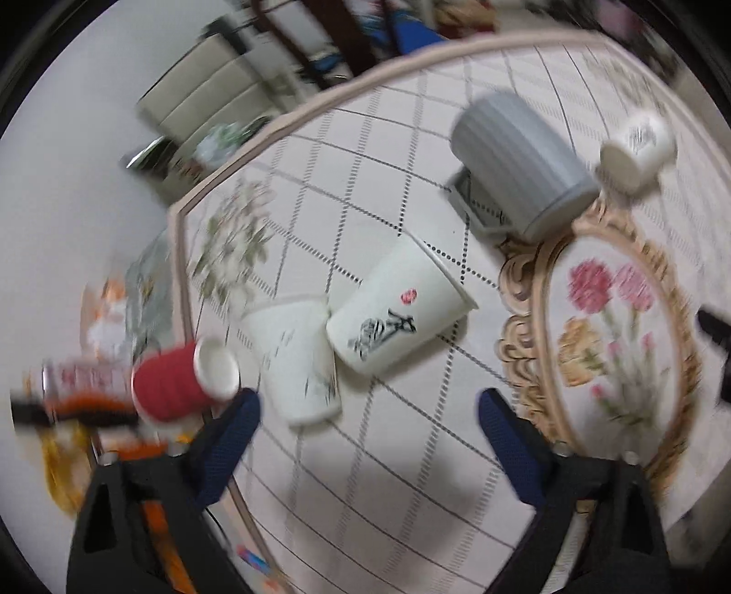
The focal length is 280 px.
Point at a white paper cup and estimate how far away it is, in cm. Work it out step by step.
Pixel: (410, 298)
Endpoints: (365, 279), (420, 344)
Apparent size = √((420 − 365)² + (344 − 279)²) = 85 px
True size ≈ 5.8 cm
Depth = focal length × true size / apparent size = 280 × 5.8 / 85 = 19.1 cm
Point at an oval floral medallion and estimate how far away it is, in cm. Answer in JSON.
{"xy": [597, 355], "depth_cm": 18.0}
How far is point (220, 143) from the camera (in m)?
0.73
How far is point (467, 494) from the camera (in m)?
0.20
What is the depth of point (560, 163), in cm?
14.3
